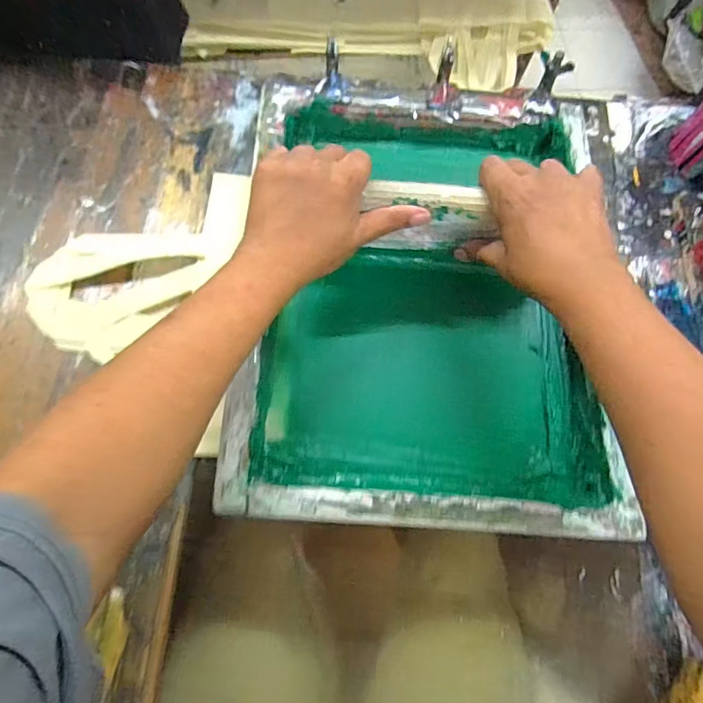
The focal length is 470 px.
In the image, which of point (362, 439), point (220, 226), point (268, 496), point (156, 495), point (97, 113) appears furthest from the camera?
point (97, 113)

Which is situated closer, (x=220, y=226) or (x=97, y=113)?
(x=220, y=226)

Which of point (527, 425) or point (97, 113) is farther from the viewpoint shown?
point (97, 113)

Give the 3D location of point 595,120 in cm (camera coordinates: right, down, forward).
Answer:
(29.6, -28.0, 56.8)

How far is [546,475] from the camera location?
425mm

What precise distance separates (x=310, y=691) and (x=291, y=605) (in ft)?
0.30

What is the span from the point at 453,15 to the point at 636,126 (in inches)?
25.94

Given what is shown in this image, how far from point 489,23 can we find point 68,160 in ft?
3.08

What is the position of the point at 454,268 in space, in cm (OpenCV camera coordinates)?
(10.2, -8.1, 46.2)

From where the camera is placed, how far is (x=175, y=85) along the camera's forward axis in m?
0.56

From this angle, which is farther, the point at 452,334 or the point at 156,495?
the point at 452,334

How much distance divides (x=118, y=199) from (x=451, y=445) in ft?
1.44

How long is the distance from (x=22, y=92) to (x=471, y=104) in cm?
52.5

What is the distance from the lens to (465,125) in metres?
0.53

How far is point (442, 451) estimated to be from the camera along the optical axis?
43.3 centimetres

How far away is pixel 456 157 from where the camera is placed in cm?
55.3

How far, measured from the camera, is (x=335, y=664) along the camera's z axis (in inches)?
21.58

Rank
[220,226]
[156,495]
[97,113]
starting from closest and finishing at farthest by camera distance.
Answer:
1. [156,495]
2. [220,226]
3. [97,113]

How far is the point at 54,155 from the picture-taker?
524 millimetres

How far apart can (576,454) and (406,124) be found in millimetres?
390

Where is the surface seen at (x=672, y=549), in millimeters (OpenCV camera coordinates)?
(177, 109, 258)

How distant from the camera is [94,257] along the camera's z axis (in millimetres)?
489

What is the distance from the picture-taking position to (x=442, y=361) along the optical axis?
0.45 metres
